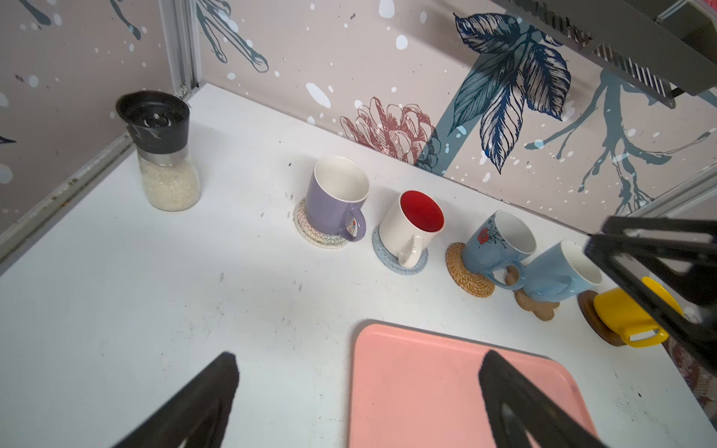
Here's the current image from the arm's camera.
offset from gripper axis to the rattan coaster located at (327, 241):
4.6 cm to the left, 12.1 cm down
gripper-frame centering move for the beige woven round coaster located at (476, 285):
22.1 cm to the right, 22.3 cm down
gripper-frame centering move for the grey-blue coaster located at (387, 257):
5.1 cm to the right, 15.7 cm down
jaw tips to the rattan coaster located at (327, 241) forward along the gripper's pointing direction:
27.8 cm
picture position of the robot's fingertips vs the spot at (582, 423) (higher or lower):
higher
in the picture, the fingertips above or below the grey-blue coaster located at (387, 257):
below
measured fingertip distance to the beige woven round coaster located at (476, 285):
43.4 cm
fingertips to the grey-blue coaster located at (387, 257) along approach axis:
28.8 cm
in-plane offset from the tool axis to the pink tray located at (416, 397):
7.6 cm to the right, 24.1 cm down
